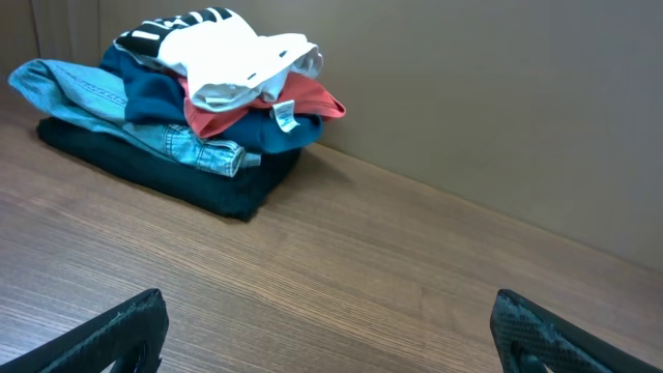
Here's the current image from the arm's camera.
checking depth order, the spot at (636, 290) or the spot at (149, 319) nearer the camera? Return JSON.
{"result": "spot at (149, 319)"}
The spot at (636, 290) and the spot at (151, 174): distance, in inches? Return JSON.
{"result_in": 29}
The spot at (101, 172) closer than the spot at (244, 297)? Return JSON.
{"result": false}
